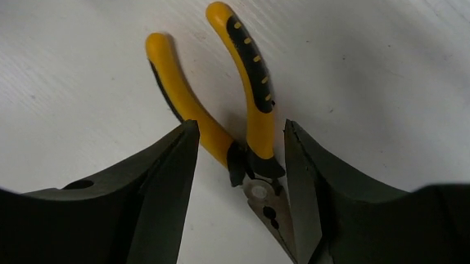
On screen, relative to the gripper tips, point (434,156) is lower.
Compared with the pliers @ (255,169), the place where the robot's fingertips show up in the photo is higher.
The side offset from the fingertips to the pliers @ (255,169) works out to 0.7 cm right.
